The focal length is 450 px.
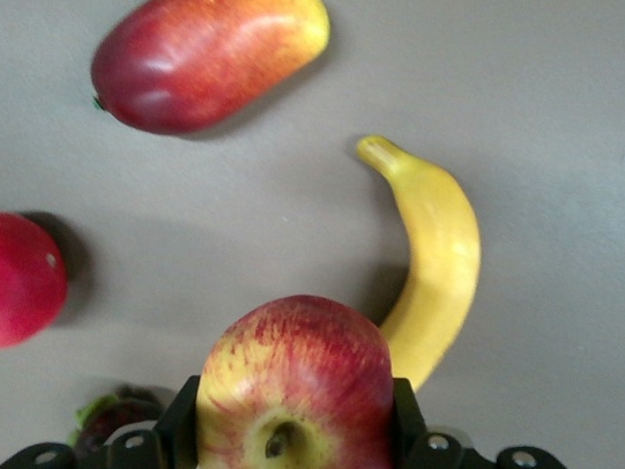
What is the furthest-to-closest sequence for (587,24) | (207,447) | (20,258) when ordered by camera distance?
(587,24)
(20,258)
(207,447)

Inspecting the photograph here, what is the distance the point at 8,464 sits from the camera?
0.341 feet

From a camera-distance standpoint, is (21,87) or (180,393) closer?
(180,393)

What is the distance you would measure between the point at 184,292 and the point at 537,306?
22.6 centimetres

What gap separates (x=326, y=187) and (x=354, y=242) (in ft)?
0.123

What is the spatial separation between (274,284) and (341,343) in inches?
5.99

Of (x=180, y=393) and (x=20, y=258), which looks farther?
(x=20, y=258)

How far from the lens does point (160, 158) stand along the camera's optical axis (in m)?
0.269

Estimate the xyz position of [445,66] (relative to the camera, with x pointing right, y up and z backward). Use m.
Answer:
(0.077, 0.097, -0.257)

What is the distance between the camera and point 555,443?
299 millimetres

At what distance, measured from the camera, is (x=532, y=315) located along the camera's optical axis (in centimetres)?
28.3

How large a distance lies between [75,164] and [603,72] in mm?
316

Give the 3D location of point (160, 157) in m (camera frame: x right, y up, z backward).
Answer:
(-0.091, 0.046, -0.269)

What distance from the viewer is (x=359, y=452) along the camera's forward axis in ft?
0.417

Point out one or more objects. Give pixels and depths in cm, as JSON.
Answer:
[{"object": "streaked apple", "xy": [294, 365], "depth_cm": 12.7}, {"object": "banana", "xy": [437, 261], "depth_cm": 23.8}, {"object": "mango", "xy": [208, 47], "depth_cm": 20.6}, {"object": "plum", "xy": [116, 412], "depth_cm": 26.2}]

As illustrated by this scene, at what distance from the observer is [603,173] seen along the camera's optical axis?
0.266 meters

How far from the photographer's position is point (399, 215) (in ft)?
0.897

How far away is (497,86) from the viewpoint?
0.259m
